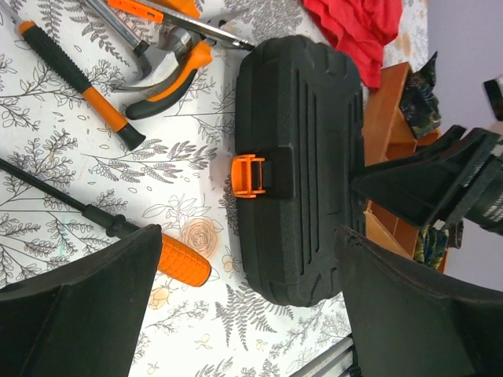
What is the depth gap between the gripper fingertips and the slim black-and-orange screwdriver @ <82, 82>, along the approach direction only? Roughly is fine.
0.10 metres.
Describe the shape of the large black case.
Rectangular with rounded corners
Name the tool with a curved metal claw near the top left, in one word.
Hammer
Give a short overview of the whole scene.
A black case with an orange latch lies on a pale cloth printed with leaves and flowers. Hand tools with black and orange handles are spread to its left, and a bright red cloth sits near the top. Dark gripper parts reach in from the bottom and right.
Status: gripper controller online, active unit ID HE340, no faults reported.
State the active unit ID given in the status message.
HE340
